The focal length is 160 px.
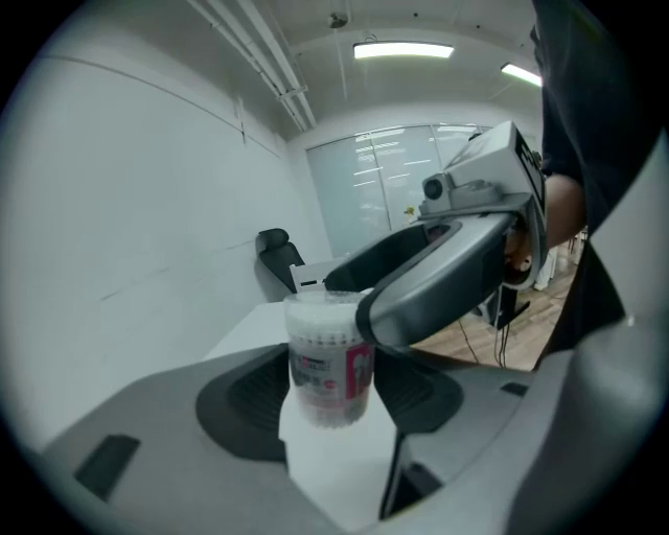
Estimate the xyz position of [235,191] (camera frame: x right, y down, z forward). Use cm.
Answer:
(-73.2, -57.3, 100.5)

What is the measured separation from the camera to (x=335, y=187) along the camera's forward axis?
235.2 centimetres

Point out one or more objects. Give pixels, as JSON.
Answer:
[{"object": "clear cotton swab container", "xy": [328, 359]}]

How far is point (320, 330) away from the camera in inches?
2.70

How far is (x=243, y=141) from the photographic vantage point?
3.615 feet

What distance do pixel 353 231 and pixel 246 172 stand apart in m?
1.791

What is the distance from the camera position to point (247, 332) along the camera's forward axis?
50.0 cm

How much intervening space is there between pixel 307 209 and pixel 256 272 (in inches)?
66.93

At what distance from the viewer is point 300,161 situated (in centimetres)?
225.3

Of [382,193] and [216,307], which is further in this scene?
[382,193]

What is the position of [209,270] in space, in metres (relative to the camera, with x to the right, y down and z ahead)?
(-0.673, 0.011, 0.730)

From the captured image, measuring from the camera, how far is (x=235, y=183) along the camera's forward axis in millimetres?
1012

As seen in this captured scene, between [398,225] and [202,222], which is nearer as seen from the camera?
[202,222]

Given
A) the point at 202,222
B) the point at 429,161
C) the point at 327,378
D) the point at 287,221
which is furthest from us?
the point at 429,161

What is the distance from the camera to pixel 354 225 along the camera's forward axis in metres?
2.511

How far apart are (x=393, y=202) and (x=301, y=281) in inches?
84.05

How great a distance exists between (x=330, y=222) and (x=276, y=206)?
109.3 centimetres

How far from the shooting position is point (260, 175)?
4.485ft
